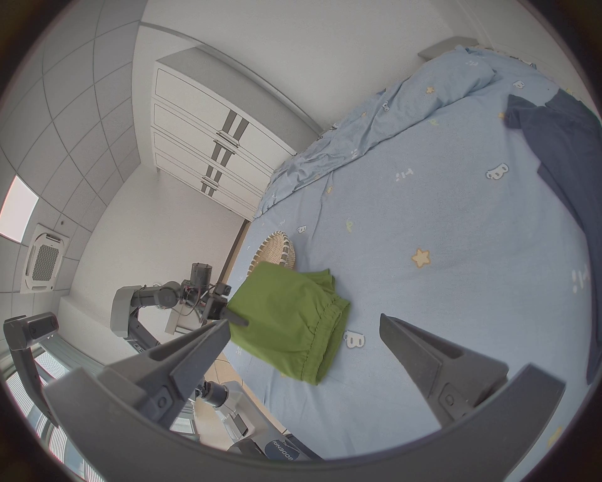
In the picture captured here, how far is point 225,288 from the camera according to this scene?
0.40 m

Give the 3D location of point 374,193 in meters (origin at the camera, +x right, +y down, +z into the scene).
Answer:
(0.211, -0.136, 0.425)

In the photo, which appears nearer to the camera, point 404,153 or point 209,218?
point 404,153

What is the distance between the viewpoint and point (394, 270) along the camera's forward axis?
28.9 centimetres

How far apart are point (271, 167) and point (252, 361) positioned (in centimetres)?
152.0

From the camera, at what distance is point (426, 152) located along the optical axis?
1.075ft

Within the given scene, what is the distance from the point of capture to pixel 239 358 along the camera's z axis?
1.791 ft

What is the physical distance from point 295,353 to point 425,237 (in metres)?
0.35

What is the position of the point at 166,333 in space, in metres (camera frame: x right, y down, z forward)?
(-2.482, 1.702, 2.243)

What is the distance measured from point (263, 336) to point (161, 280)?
3.48 metres

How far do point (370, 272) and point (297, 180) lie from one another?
691 millimetres

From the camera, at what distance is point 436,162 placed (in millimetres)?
296

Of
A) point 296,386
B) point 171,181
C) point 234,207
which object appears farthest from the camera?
point 171,181

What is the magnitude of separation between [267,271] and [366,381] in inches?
12.80

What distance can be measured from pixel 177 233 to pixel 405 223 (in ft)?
12.28

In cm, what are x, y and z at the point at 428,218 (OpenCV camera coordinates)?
(25.7, -4.5, 27.3)

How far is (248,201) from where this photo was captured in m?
2.11

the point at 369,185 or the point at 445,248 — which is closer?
the point at 445,248

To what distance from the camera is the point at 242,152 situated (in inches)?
54.30

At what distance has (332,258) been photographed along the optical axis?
44.1 cm

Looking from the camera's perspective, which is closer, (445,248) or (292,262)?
(445,248)

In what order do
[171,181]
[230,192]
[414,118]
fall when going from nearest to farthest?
1. [414,118]
2. [230,192]
3. [171,181]

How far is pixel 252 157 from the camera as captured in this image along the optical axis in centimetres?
142.0
